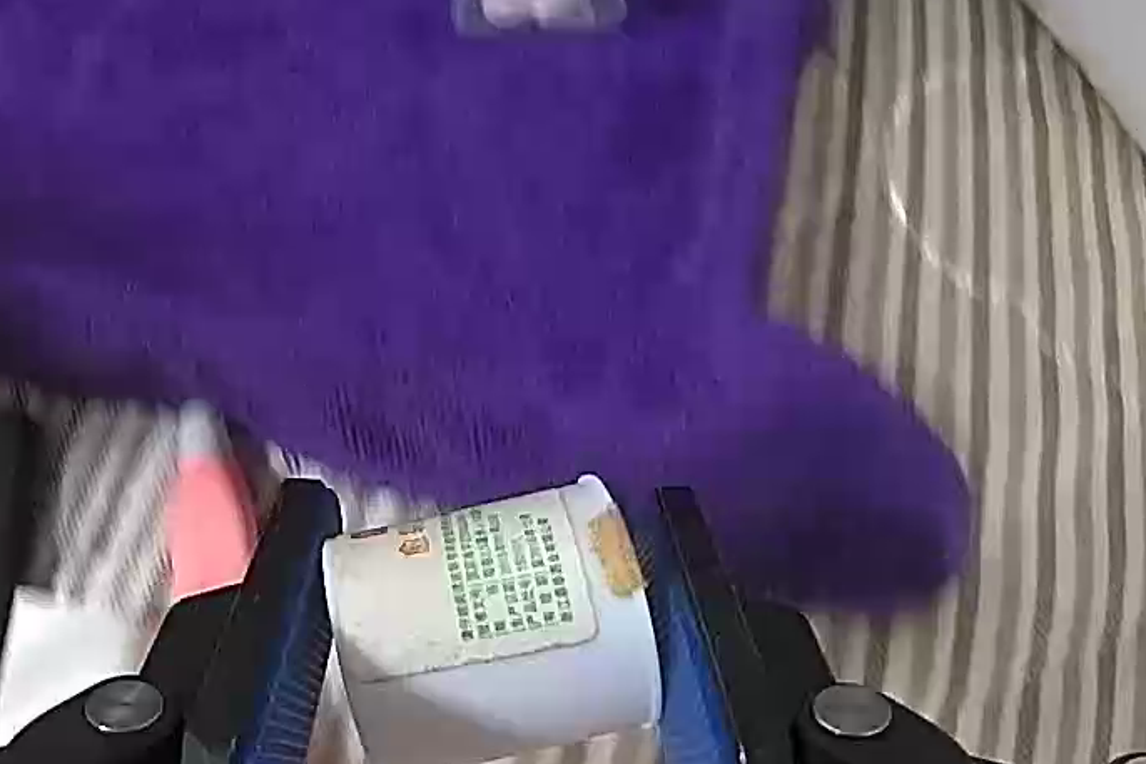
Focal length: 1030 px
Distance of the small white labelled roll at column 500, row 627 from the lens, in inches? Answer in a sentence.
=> The depth of the small white labelled roll at column 500, row 627 is 3.8 inches.
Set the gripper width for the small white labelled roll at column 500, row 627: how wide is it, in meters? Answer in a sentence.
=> A grasp on the small white labelled roll at column 500, row 627 requires a jaw opening of about 0.031 meters.
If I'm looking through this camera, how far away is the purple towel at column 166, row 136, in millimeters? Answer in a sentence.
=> The z-distance from the camera to the purple towel at column 166, row 136 is 229 millimeters.
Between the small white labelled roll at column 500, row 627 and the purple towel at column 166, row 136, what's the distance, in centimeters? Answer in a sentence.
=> The small white labelled roll at column 500, row 627 and the purple towel at column 166, row 136 sit about 16.5 centimeters from each other.
